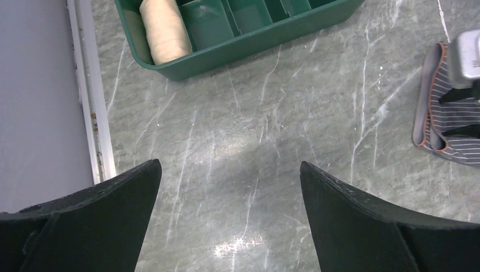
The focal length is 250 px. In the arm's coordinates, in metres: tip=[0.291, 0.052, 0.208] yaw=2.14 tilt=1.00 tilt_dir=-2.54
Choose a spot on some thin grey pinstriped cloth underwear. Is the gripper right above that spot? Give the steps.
Thin grey pinstriped cloth underwear: at (438, 118)
Going straight down, the gripper lands at: (242, 165)
Offset right in the picture ~ 0.273 m
Offset up in the picture ~ 0.067 m
Picture right, in the arm's axes = (cos(yaw), sin(yaw)) = (cos(2.14), sin(2.14)) = (-0.539, 0.842)
Picture up, in the arm's axes = (-sin(yaw), cos(yaw)) = (-0.842, -0.539)
Move = offset right * picture right + offset up * picture up = 0.273 * (-0.539, 0.842) + 0.067 * (-0.842, -0.539) = (-0.204, 0.194) m
Target = tip + move = (0.291, 0.052) + (-0.204, 0.194) = (0.087, 0.246) m
Distance to move = sqrt((-0.204)**2 + 0.194**2) = 0.282 m
Lined up (within 0.02 m)? 0.282 >= 0.02, so no
